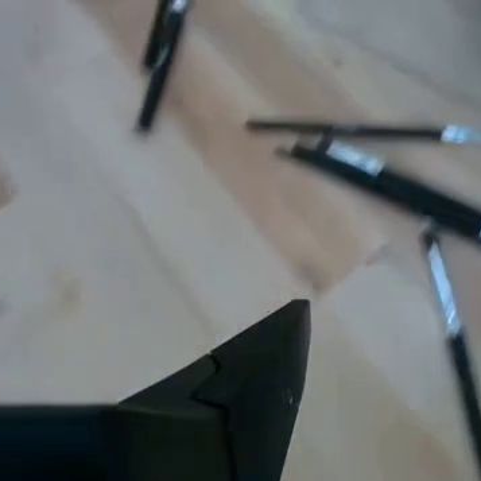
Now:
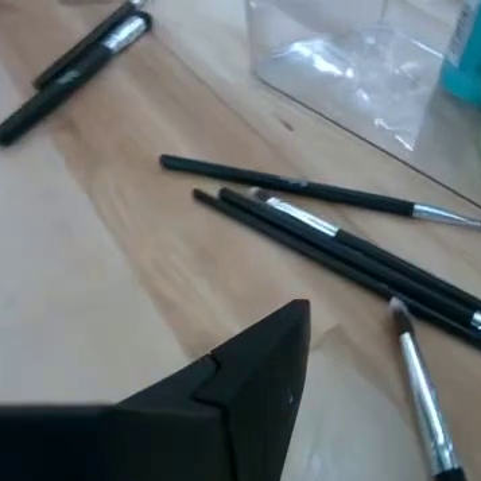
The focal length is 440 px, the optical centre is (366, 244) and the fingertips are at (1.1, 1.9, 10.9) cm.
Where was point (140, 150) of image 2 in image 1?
[232, 112]
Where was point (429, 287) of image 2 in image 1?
[451, 209]
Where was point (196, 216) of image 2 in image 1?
[280, 170]
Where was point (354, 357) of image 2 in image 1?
[397, 264]
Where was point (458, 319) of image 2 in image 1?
[472, 229]
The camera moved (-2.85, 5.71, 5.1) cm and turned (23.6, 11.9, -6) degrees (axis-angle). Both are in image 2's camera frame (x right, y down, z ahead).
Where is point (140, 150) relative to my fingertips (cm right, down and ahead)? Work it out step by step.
Same point in image 1: (232, 112)
Lens distortion: small
Without the rotation = (232, 112) rotated by (-23.6, -11.9, 6) degrees = (138, 276)
Shift in y = 276 - 150 = 126 px
Pixels from centre = 276 - 244 = 32 px
Depth = (focal length × move down - pixels from centre × move ahead) / shift = (440 × 5.71 - 32 × 5.1) / 126 = (2512.4 - 163.2) / 126 = 2349.2 / 126 = 18.6 cm
Right of the camera = (x - centre x) × depth / focal length = (140 - 366) × 18.6 / 440 = -9.6 cm
Down from the camera = (y - centre y) × depth / focal length = (150 - 244) × 18.6 / 440 = -4.0 cm
From the fingertips = (right, down, depth) - fingertips = (-9.6, -4.0, 18.6) - (1.1, 1.9, 10.9) = (-10.7, -5.9, 7.7) cm
Would closing now pinch that exact spot? no
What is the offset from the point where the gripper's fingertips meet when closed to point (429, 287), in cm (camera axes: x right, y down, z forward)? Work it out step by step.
Same point in image 1: (451, 209)
Lens distortion: small
Without the rotation = (451, 209) rotated by (-23.6, -11.9, 6) degrees = (353, 400)
Shift in y = 400 - 287 = 113 px
Pixels from centre = 400 - 244 = 156 px
Depth = (focal length × move down - pixels from centre × move ahead) / shift = (440 × 5.71 - 156 × 5.1) / 113 = (2512.4 - 795.6) / 113 = 1716.8 / 113 = 15.2 cm
Right of the camera = (x - centre x) × depth / focal length = (429 - 366) × 15.2 / 440 = 2.2 cm
Down from the camera = (y - centre y) × depth / focal length = (287 - 244) × 15.2 / 440 = 1.5 cm
From the fingertips = (right, down, depth) - fingertips = (2.2, 1.5, 15.2) - (1.1, 1.9, 10.9) = (1.1, -0.4, 4.3) cm
Would closing now pinch that exact spot? no
